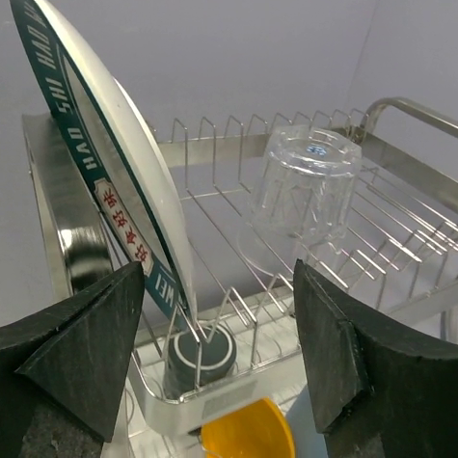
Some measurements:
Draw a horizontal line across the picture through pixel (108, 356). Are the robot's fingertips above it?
yes
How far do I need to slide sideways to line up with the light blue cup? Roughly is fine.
right 9 centimetres
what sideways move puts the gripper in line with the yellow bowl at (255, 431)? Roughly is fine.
right 3 centimetres
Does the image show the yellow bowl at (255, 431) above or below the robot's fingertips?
below
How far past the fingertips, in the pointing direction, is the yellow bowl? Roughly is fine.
1 centimetre
